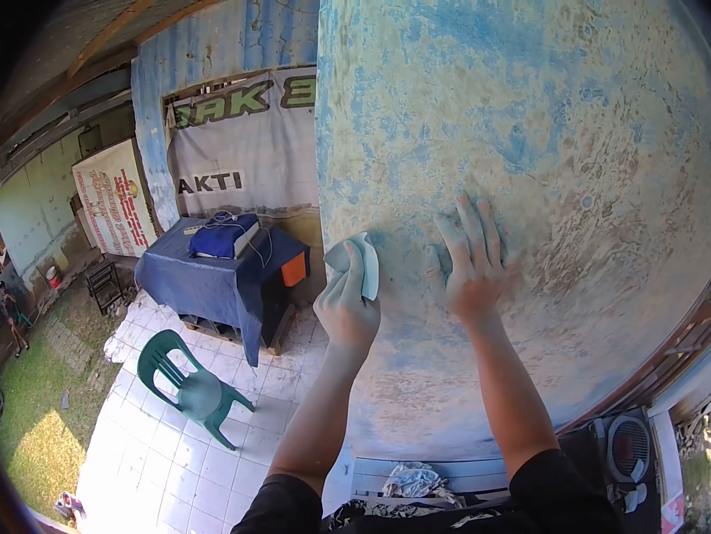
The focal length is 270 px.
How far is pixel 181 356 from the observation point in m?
2.332

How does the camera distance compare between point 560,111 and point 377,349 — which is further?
point 377,349

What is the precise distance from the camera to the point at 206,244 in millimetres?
1748

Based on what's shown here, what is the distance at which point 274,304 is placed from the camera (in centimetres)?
234.7

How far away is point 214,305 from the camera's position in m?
2.073

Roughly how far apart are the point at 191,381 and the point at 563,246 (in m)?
2.125

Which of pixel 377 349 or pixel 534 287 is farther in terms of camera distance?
pixel 377 349

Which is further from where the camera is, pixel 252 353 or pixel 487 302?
pixel 252 353

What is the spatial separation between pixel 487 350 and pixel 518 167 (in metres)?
0.244

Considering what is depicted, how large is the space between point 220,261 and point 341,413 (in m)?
1.767

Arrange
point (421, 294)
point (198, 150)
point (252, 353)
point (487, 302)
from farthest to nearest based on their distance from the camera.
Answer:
point (198, 150)
point (252, 353)
point (421, 294)
point (487, 302)

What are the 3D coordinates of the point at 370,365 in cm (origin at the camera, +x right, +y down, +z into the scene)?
(2.9, 20.8, 55.3)

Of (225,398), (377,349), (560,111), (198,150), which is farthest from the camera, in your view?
(198,150)

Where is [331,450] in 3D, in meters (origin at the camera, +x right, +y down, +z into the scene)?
(-0.042, 0.269, 0.337)

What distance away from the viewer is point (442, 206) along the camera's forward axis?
30.6cm

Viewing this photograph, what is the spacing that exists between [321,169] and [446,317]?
301 millimetres

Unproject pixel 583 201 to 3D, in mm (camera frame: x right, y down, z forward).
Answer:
(290, -88, 252)

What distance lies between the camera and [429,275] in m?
0.332

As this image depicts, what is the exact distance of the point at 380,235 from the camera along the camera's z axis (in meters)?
0.345

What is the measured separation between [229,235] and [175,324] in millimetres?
1692

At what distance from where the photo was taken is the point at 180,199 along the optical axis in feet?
7.821

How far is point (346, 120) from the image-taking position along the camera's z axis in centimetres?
25.7

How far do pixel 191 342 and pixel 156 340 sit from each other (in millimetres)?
1293
